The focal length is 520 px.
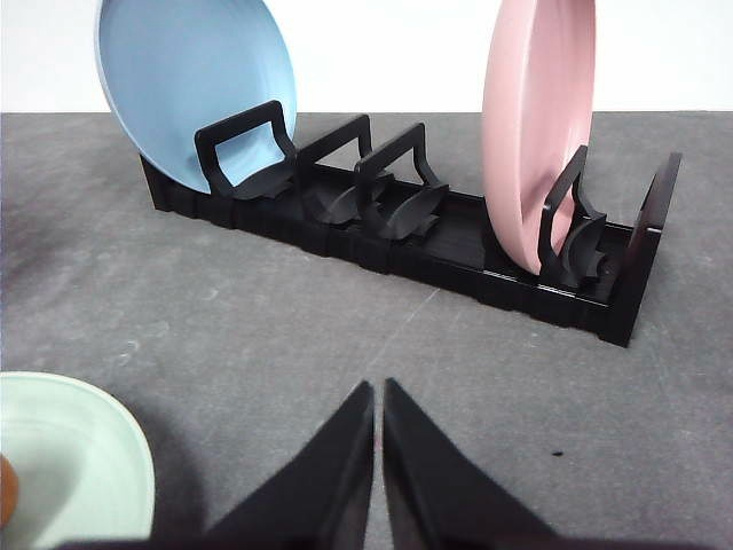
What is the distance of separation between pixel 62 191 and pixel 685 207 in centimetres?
57.6

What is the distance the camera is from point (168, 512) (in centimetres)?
22.6

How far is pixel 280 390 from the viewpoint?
0.931ft

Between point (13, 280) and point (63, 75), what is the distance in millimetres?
460

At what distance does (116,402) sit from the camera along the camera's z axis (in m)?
0.243

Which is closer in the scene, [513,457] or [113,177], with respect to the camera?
[513,457]

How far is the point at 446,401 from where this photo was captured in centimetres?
27.4

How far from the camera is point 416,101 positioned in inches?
27.02

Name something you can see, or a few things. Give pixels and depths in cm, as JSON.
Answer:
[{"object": "rack", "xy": [458, 248], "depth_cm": 39.8}, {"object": "potato", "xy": [6, 492], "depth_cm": 20.7}]

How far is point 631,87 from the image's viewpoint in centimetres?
65.1

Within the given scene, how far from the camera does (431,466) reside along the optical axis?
0.275 feet

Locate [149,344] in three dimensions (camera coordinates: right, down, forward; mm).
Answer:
(-139, 43, 318)

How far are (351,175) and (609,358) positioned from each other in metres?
0.282

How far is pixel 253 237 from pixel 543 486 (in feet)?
0.947

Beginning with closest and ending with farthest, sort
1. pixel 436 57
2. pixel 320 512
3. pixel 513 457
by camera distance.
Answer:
pixel 320 512, pixel 513 457, pixel 436 57

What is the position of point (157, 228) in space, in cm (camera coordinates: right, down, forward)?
(-18.6, -3.8, 44.2)

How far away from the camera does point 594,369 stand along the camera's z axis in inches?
11.47

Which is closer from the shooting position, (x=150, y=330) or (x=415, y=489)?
(x=415, y=489)
